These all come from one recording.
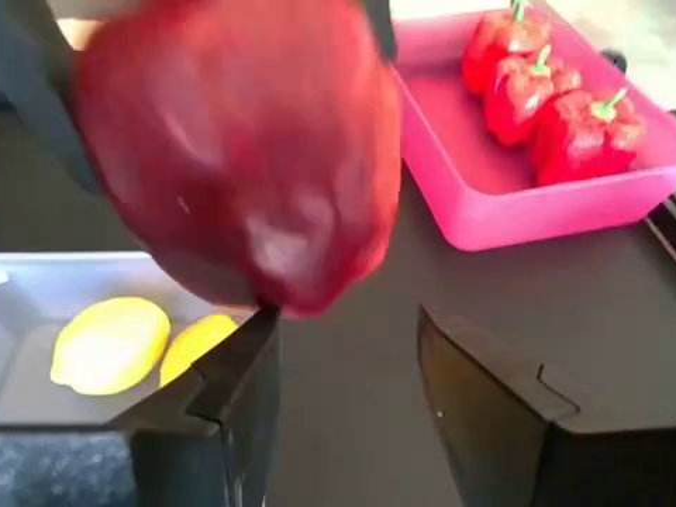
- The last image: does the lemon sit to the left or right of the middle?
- Left.
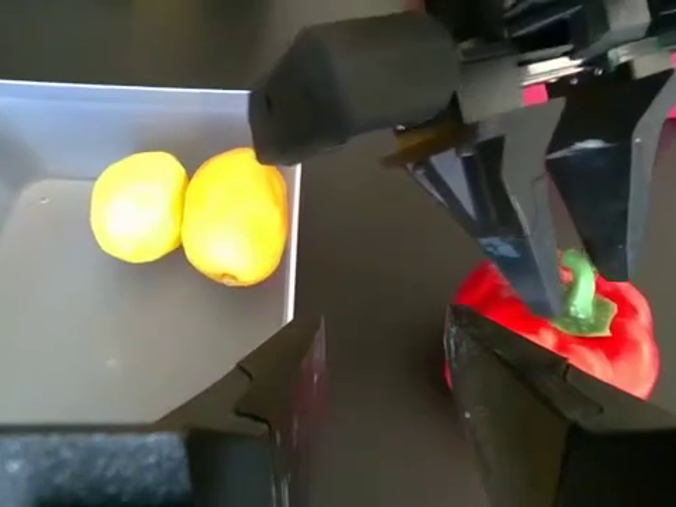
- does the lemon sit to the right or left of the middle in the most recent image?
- Left.
